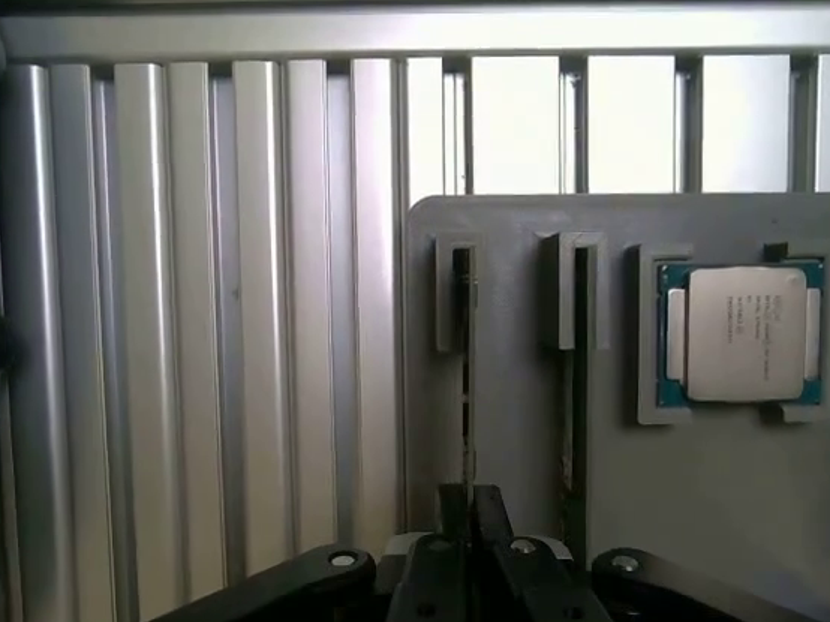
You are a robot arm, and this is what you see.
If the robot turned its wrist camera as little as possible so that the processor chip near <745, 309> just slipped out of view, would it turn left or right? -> left
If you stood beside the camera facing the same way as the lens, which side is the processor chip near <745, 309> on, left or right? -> right
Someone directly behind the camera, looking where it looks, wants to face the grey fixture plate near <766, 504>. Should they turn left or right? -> right
